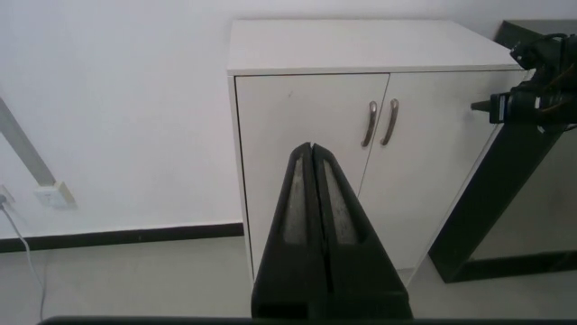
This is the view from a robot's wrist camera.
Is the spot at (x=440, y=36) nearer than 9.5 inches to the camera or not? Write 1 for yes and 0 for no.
0

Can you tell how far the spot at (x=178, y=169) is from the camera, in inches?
about 32.8 inches

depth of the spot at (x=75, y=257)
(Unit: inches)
about 38.0 inches

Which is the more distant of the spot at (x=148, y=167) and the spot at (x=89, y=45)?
the spot at (x=148, y=167)

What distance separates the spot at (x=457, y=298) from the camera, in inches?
about 36.7 inches

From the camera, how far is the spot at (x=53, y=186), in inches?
about 31.8 inches

